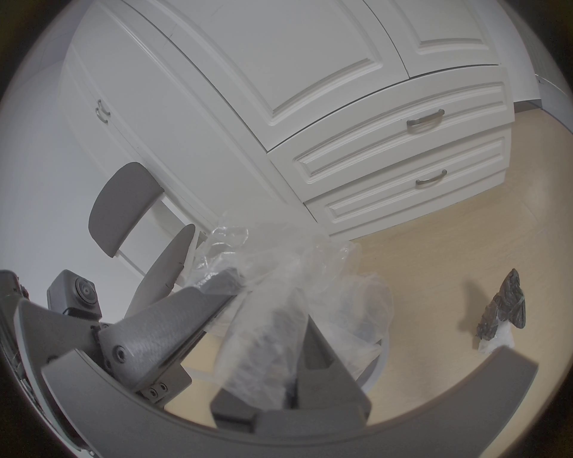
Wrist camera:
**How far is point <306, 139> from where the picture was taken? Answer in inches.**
13.3 inches

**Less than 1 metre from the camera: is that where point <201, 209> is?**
yep

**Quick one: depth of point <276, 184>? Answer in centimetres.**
45.6 centimetres

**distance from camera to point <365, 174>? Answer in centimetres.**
37.1 centimetres

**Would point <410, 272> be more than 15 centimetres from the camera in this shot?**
yep

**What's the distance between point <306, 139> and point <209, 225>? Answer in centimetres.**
53.4 centimetres

